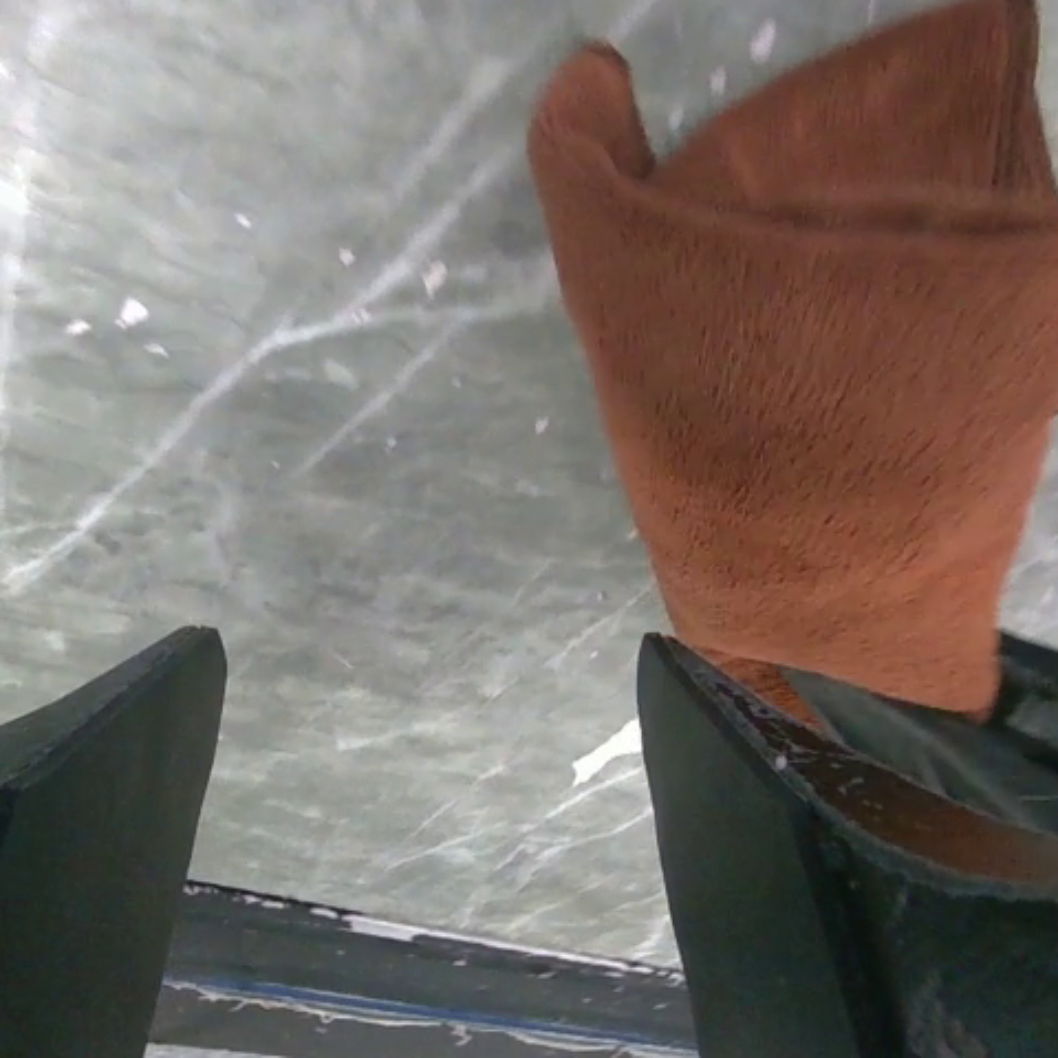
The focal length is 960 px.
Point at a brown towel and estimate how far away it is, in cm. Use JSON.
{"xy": [825, 274], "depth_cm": 15.5}
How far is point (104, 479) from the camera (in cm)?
23.7
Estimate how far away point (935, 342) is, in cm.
15.3
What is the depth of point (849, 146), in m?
0.195
